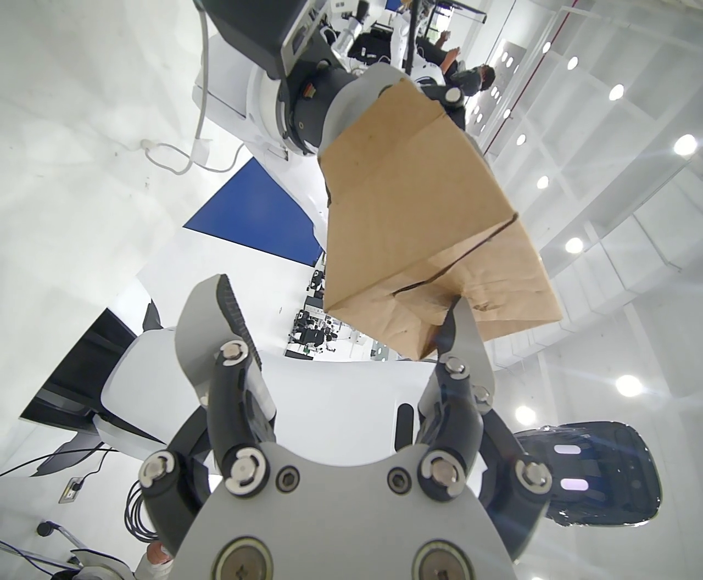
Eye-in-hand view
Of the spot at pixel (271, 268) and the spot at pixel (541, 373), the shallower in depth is the spot at pixel (271, 268).
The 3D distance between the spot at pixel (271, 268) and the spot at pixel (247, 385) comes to 11 ft.
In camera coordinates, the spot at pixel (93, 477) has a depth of 5 ft.
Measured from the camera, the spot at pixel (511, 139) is 20 ft away.
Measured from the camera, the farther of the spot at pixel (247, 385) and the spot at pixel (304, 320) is the spot at pixel (304, 320).
